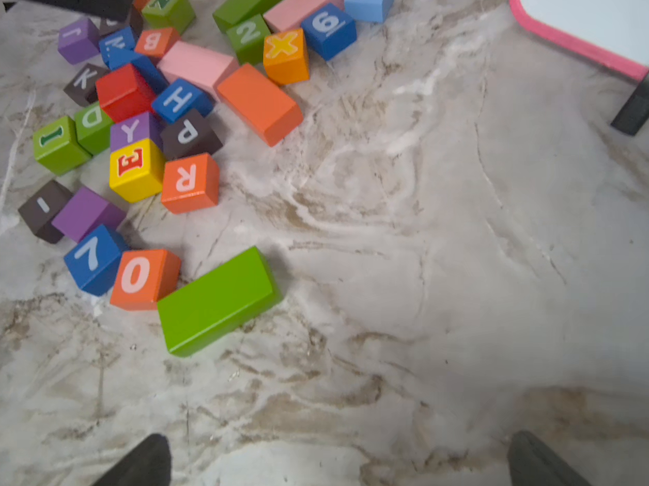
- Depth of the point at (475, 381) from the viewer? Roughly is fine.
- 152 millimetres
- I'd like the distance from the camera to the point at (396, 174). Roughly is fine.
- 206 millimetres
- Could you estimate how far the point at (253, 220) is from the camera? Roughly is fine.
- 216 millimetres
